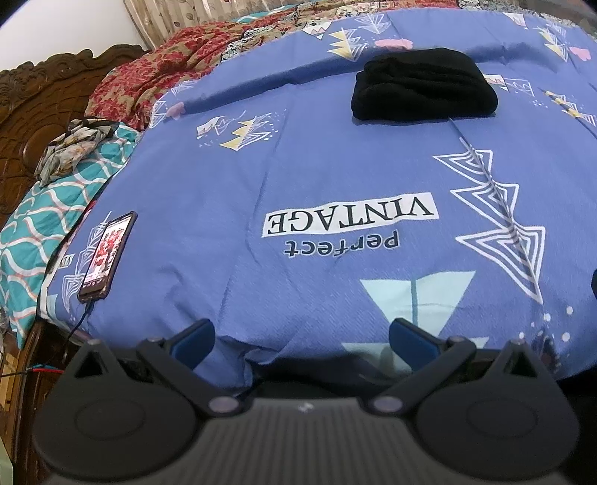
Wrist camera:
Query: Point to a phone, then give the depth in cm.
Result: [108, 257], 32.6 cm
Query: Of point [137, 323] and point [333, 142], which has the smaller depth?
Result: point [137, 323]
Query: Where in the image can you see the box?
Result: box not visible
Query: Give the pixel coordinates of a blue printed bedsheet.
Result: [335, 168]
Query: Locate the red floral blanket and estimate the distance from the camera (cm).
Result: [179, 59], 67.9 cm
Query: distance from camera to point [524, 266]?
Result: 15.4 cm
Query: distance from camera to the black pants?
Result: 27.6 cm
